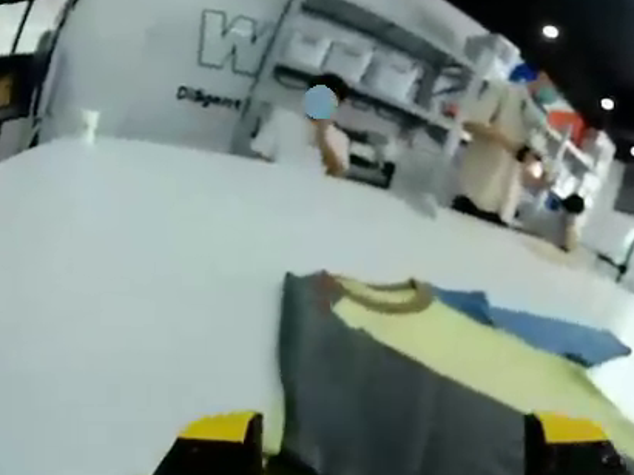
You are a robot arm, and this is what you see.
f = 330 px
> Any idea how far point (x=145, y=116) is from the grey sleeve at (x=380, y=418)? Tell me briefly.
The distance from point (x=145, y=116) to the grey sleeve at (x=380, y=418) is 269 centimeters.
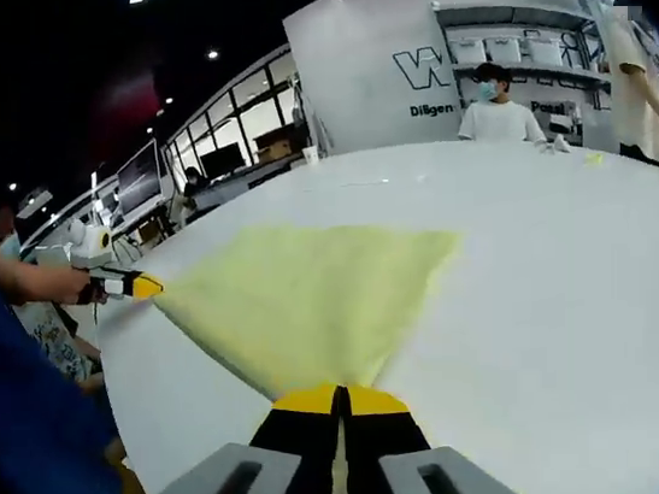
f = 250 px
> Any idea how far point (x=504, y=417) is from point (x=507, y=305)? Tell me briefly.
The distance from point (x=504, y=417) to point (x=507, y=305) is 8 centimeters.
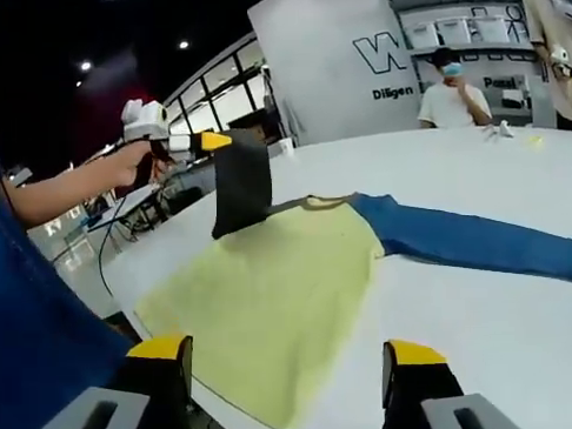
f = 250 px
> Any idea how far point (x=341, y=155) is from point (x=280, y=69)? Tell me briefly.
The distance from point (x=341, y=155) to point (x=280, y=69) is 242 centimeters.
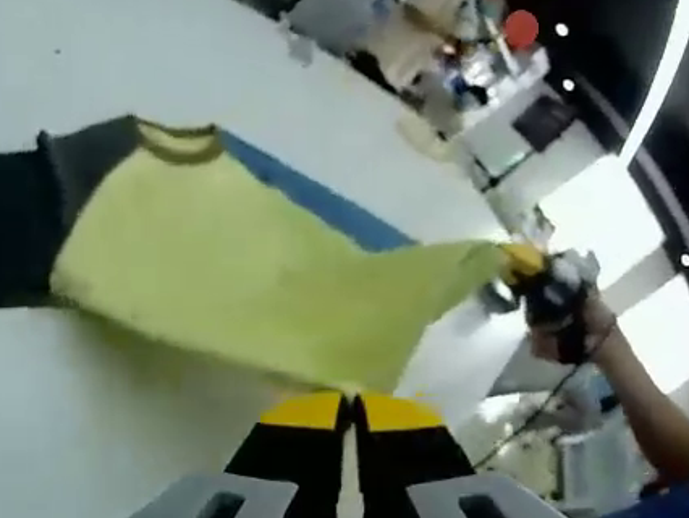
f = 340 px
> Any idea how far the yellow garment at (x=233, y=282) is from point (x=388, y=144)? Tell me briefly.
The distance from the yellow garment at (x=233, y=282) to point (x=388, y=144) is 79 centimeters.
